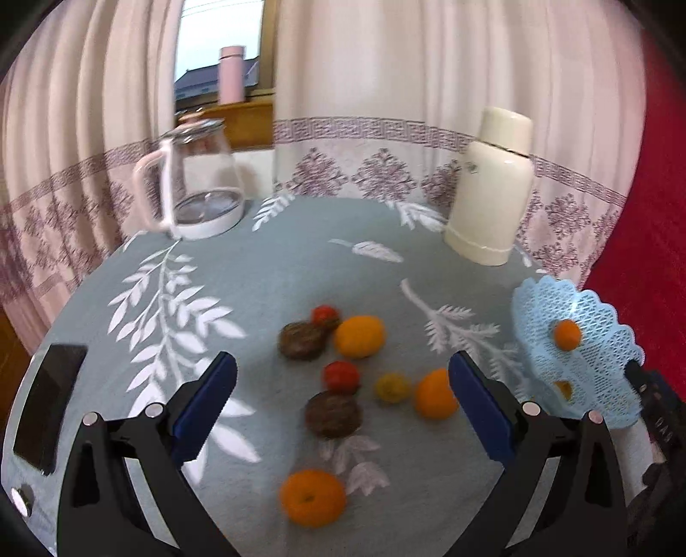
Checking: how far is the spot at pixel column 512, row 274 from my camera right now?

35.3cm

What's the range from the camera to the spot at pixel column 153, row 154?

28.7cm

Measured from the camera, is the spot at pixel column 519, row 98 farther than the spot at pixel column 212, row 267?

yes

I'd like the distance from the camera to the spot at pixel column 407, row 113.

46.2cm

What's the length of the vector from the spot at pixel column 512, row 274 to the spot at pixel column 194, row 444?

43.5cm

